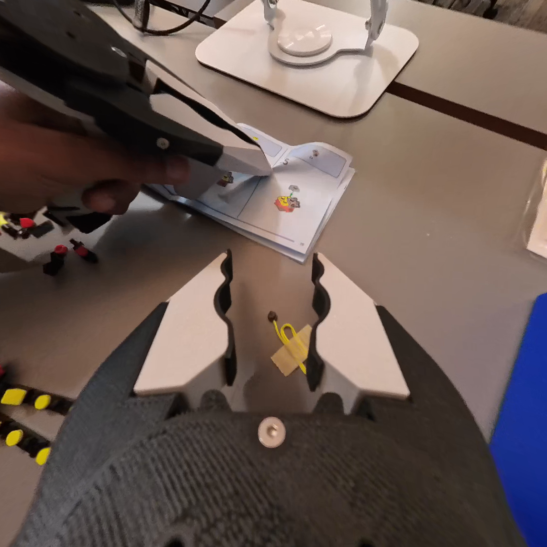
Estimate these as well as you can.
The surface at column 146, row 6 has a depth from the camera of 29 cm.
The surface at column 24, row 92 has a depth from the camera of 9 cm.
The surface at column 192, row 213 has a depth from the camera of 20 cm.
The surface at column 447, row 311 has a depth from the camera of 16 cm.
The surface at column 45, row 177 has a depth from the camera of 12 cm.
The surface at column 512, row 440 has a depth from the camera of 12 cm.
